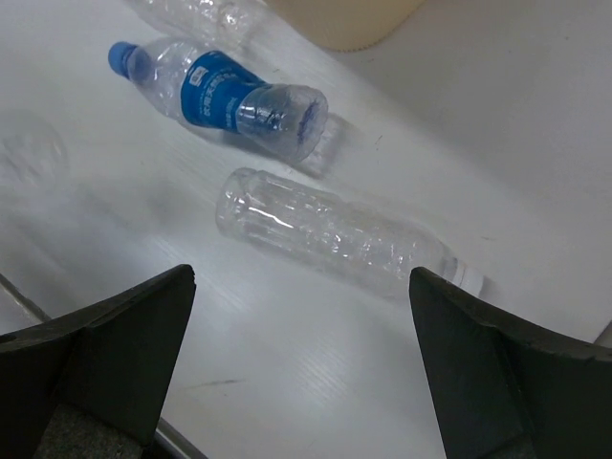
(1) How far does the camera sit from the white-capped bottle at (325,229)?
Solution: Approximately 0.336 metres.
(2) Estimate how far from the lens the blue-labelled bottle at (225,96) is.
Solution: It's roughly 0.278 metres from the lens.
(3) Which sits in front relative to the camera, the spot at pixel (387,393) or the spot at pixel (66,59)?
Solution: That would be the spot at pixel (387,393).
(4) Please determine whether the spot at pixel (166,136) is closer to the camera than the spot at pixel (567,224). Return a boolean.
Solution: false
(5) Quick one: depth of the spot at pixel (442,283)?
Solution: Approximately 0.121 metres.
